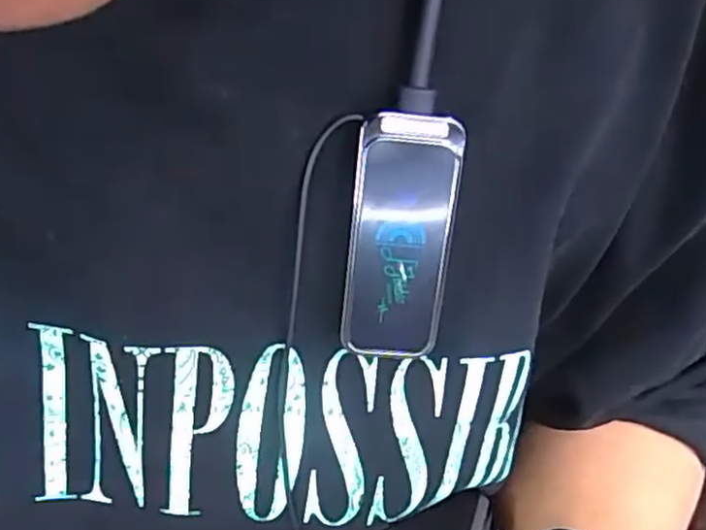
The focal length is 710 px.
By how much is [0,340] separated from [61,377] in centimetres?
1.8

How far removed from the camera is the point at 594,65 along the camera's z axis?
20.0 centimetres

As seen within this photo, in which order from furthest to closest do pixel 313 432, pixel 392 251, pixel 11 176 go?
pixel 313 432
pixel 392 251
pixel 11 176

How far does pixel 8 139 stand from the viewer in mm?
163

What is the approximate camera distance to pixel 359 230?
18.5 cm

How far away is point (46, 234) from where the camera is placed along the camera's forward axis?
0.569ft

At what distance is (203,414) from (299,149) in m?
0.080

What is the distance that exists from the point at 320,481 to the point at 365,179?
9.5cm

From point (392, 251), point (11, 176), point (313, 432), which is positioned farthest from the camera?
point (313, 432)

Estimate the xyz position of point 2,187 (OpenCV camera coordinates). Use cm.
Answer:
(-8.1, -1.7, 16.8)

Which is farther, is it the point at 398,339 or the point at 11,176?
the point at 398,339

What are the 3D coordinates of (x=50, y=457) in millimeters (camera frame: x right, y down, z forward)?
(-88, 57, 205)

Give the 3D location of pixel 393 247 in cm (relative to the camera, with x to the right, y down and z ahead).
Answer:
(1.1, -0.4, 18.6)

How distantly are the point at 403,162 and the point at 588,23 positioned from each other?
67 mm

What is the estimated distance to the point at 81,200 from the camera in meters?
0.169

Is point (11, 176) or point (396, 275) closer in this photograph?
point (11, 176)

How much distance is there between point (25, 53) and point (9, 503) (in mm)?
129

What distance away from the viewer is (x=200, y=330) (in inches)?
7.49

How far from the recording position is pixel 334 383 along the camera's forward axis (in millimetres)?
205

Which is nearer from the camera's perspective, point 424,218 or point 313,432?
point 424,218

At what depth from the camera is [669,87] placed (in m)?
0.212

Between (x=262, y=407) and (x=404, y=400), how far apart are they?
0.138ft

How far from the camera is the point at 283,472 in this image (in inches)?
8.33
